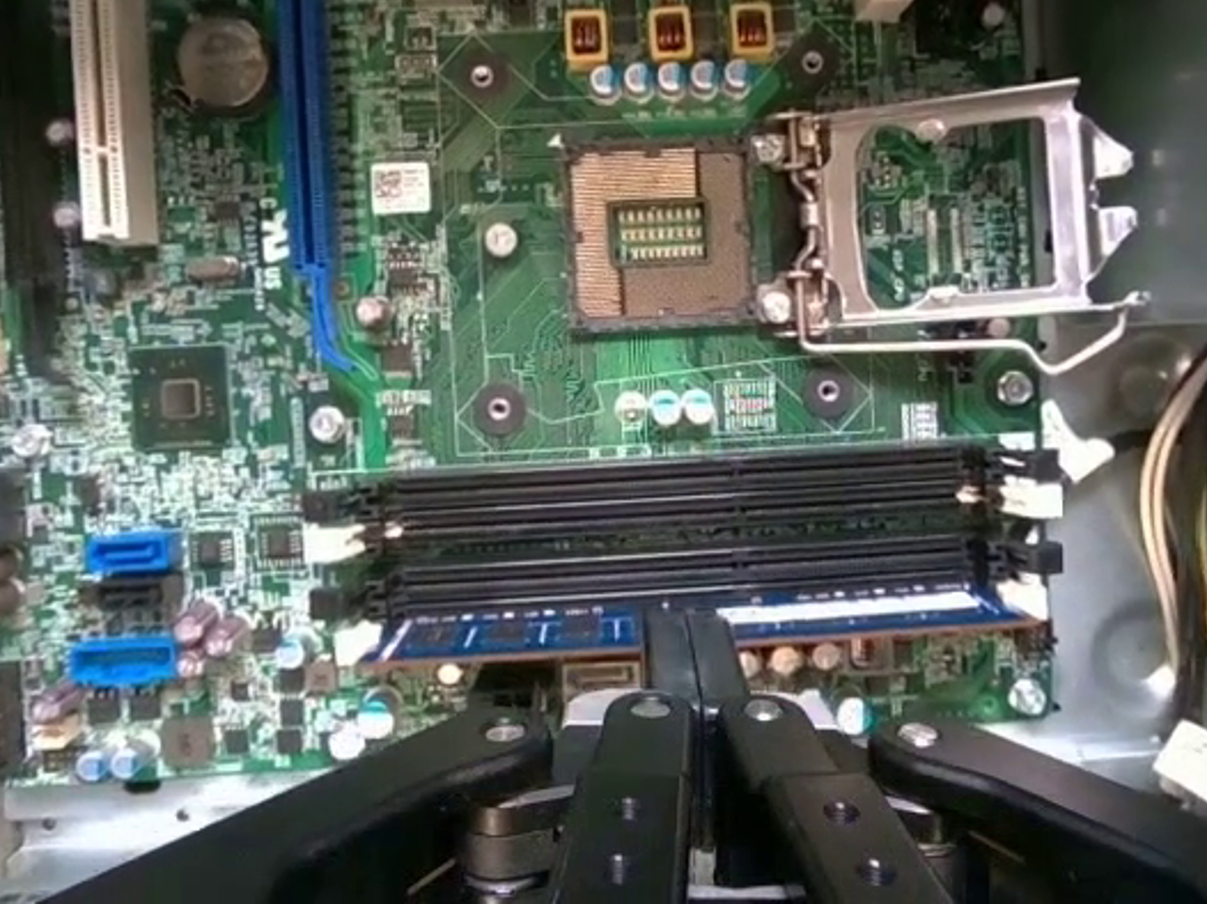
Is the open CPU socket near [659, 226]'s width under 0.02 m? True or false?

False.

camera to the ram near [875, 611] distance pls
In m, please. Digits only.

0.188

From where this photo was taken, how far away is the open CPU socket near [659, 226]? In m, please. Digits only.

0.204

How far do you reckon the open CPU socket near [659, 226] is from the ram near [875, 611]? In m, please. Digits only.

0.095

